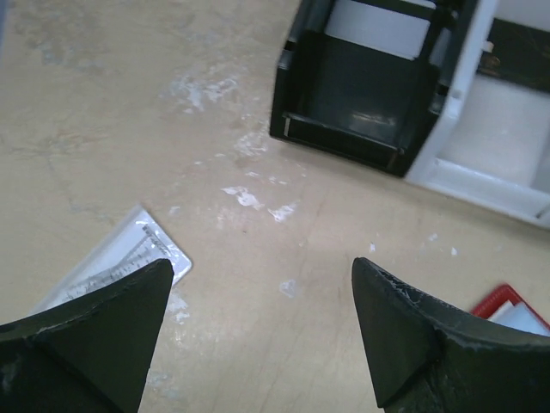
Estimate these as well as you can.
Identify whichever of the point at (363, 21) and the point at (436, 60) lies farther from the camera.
the point at (363, 21)
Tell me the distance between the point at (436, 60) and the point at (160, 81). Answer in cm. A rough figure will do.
25 centimeters
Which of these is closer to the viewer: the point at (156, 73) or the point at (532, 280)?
the point at (532, 280)
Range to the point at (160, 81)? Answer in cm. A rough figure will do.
33 centimeters
